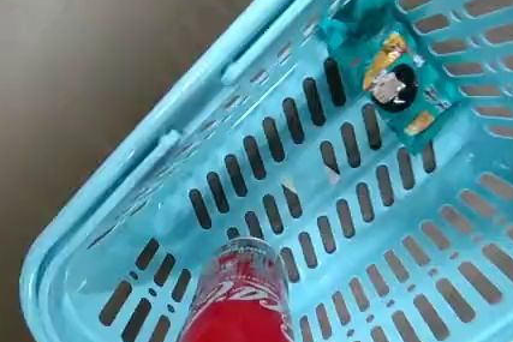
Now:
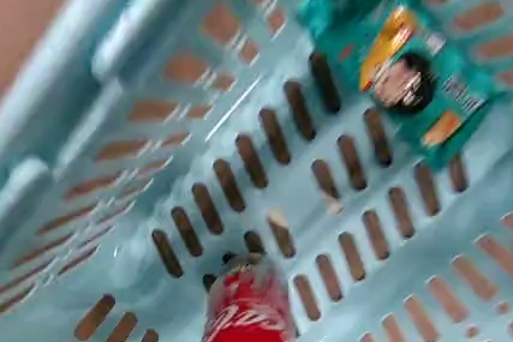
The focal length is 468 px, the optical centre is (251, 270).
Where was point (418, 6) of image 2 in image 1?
[408, 34]
